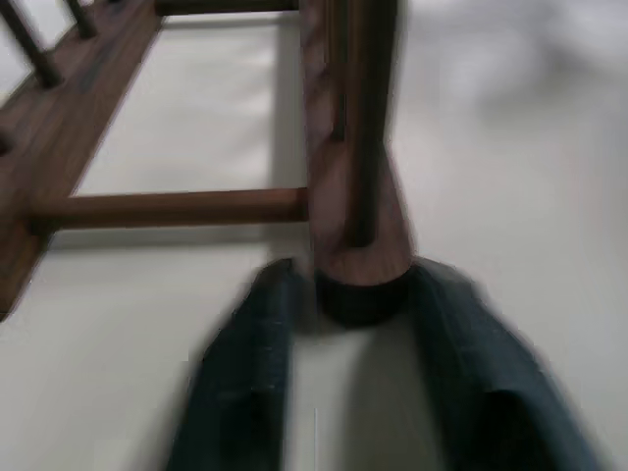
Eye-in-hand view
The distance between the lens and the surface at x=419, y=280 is 8cm.
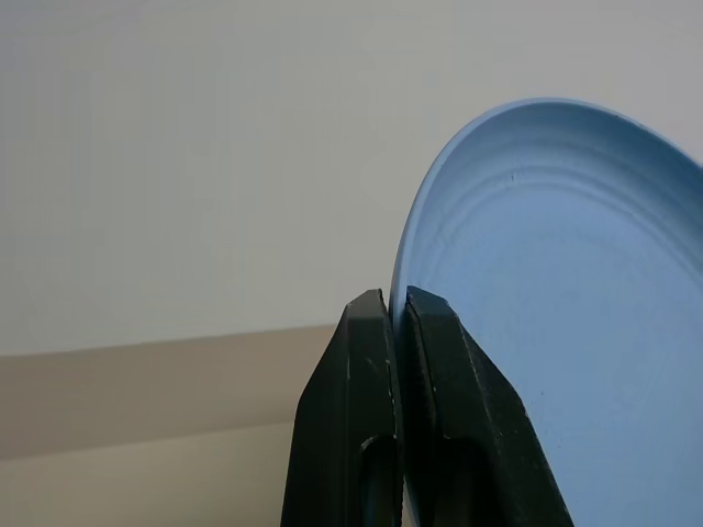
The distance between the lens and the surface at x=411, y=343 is 8cm.
